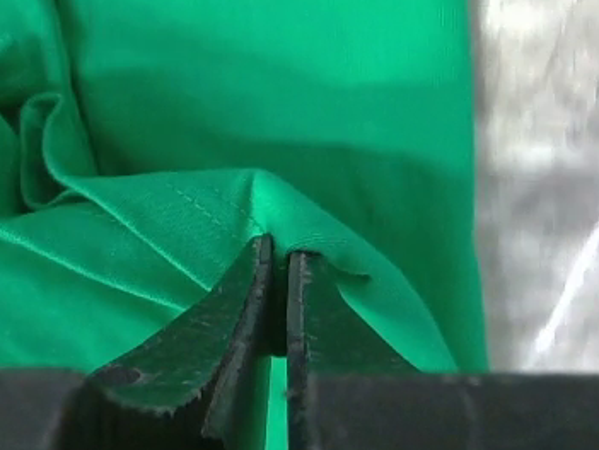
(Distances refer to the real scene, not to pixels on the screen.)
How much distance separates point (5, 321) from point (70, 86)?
8.0cm

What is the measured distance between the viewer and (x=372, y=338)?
91 millimetres

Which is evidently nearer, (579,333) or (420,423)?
(420,423)

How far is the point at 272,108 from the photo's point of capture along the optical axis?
19.2 centimetres

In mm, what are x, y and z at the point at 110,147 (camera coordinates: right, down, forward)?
(-60, -25, 212)

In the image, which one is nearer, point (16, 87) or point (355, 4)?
point (355, 4)

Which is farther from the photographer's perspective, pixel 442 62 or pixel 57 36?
pixel 57 36

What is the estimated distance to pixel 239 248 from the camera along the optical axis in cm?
16.5

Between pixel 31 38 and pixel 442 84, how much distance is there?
12.8 cm

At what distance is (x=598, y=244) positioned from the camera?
0.178 m

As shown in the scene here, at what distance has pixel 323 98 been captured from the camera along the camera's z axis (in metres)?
0.186

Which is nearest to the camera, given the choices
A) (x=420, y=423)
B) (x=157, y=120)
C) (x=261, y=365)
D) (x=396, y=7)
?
(x=420, y=423)

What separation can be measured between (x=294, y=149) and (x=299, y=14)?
0.125ft

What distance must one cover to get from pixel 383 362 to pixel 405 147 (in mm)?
108

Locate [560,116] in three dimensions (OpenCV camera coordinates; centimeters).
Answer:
(6.7, -2.8, 17.0)

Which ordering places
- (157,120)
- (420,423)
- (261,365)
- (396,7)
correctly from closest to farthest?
(420,423), (261,365), (396,7), (157,120)

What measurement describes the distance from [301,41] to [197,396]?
134 millimetres

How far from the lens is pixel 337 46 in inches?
7.06

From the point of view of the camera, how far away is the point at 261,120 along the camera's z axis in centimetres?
19.4

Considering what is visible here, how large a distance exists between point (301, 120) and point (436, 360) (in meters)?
0.075

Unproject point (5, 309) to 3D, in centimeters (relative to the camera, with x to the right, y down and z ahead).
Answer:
(-9.6, 2.7, 22.1)

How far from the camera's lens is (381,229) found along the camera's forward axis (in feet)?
0.629

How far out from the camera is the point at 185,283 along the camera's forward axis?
0.183m
